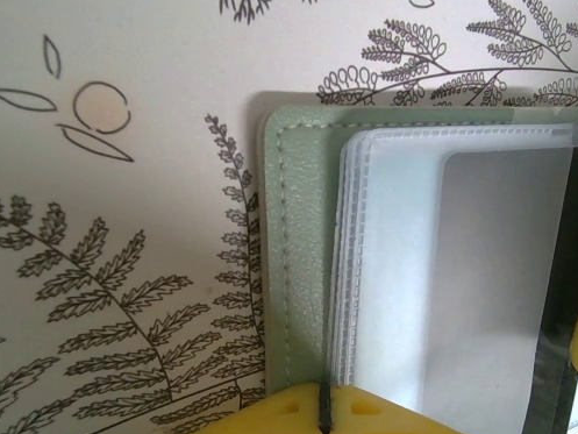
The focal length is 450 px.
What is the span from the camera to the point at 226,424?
2.88 inches

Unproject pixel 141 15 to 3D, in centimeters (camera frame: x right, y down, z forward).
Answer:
(-2.1, -2.9, 6.7)

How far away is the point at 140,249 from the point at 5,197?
0.019 m

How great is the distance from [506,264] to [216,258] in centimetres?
6.8

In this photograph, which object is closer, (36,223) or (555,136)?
(36,223)

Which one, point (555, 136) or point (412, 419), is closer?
point (412, 419)

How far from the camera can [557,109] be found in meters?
0.111

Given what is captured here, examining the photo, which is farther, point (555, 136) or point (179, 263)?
point (555, 136)

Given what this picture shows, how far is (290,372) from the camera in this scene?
8.8 centimetres

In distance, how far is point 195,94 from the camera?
2.85 inches

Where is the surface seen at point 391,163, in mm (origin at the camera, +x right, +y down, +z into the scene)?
(19, -10, 82)

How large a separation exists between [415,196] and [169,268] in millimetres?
47

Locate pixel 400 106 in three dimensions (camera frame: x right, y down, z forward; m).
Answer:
(0.022, -0.022, 0.090)

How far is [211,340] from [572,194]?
90mm

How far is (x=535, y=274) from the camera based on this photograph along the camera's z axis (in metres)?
0.108

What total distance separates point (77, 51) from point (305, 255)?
4.7 centimetres

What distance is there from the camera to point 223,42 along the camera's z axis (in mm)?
73

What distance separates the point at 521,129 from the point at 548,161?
14 mm

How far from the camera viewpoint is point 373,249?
8.5 centimetres

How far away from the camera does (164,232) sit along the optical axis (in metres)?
0.074

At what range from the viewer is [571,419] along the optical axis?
0.150 m
